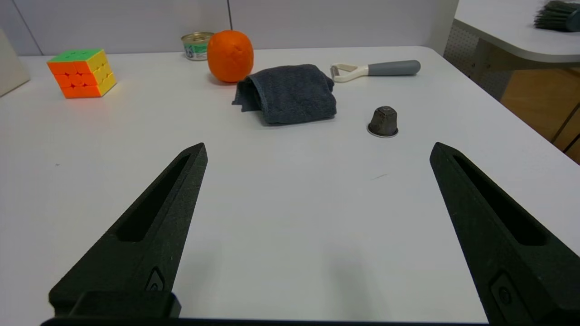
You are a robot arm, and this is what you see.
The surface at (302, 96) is 35 mm above the table.
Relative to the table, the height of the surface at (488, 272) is 120 mm.
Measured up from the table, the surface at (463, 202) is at 126 mm.
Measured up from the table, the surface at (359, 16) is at 55 mm.
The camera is 195 mm above the table.
